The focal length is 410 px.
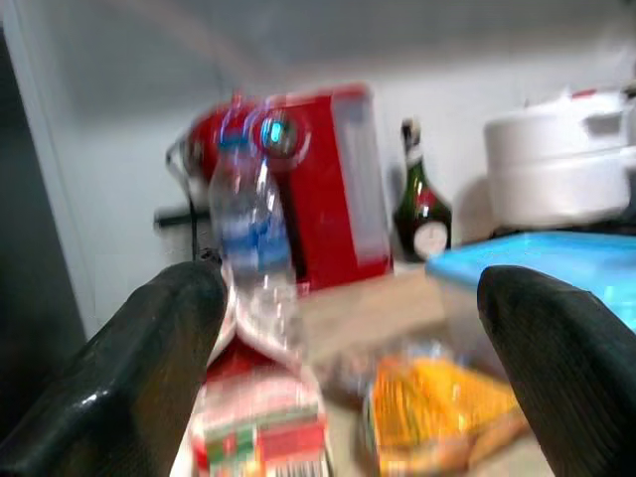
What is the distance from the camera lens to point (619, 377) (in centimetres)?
5.6

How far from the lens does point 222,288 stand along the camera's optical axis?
0.10 meters

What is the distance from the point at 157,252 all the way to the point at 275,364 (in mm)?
533

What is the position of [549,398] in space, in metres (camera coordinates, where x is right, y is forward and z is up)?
(0.042, 0.073, -0.029)

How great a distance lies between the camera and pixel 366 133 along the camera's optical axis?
1.747 feet

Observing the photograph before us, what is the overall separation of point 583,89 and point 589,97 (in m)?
0.42

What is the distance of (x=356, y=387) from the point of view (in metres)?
0.24

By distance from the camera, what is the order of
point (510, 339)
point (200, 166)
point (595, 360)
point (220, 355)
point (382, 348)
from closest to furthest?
point (595, 360) → point (510, 339) → point (220, 355) → point (382, 348) → point (200, 166)

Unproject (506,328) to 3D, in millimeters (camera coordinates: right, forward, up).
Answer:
(41, 88, -19)

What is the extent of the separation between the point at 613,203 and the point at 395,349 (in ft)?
1.50

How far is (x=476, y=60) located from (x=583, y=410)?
889mm

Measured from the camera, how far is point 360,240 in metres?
0.52

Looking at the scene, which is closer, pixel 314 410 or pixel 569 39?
pixel 314 410

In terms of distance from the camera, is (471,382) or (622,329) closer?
(622,329)

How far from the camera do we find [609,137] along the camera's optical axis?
522 millimetres

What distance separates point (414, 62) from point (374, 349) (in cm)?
68.6

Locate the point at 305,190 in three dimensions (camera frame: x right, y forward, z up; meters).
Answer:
(-0.019, 0.496, 0.060)

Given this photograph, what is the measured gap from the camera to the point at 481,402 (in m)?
0.21

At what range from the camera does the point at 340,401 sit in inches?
9.91

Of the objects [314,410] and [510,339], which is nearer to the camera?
[510,339]

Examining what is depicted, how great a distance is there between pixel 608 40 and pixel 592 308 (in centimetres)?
106.1

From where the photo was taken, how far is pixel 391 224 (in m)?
0.70

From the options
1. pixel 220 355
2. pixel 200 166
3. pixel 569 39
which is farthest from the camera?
pixel 569 39
